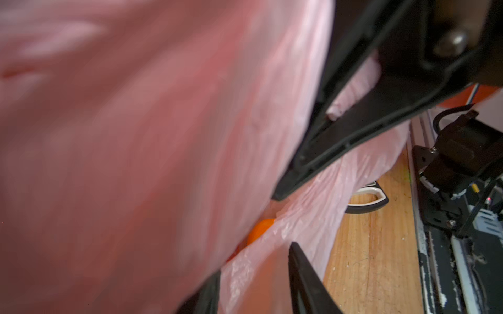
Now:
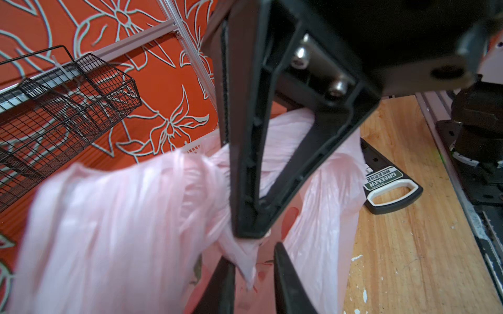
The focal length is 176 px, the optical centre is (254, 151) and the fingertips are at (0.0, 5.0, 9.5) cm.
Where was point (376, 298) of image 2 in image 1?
[325, 284]
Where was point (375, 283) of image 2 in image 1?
[327, 271]
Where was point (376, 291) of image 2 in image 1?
[327, 278]
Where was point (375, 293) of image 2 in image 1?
[325, 279]
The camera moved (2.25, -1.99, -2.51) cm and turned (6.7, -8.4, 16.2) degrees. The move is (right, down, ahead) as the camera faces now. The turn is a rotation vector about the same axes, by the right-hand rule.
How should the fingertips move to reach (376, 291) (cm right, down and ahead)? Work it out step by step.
Same point in image 1: (327, 278)
Lens distortion: small, but non-square pixels can throw off triangulation
Depth ≈ 24.9 cm
Right of the camera ≈ 17.3 cm
Down from the camera ≈ 18.6 cm
From the fingertips = (right, down, depth) − fingertips = (17.3, 18.6, 24.9) − (0.0, 5.0, 9.5) = (17.3, 13.6, 15.4) cm
Is that point where the fingertips would close? no
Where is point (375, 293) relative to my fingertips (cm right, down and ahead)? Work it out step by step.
Same point in image 1: (325, 279)
Lens distortion: small, but non-square pixels can throw off triangulation
Depth ≈ 24.8 cm
Right of the camera ≈ 17.0 cm
Down from the camera ≈ 18.7 cm
From the fingertips = (right, down, depth) − fingertips = (17.0, 18.7, 24.8) − (0.0, 5.0, 9.5) = (17.0, 13.7, 15.3) cm
Is that point where the fingertips would close? no
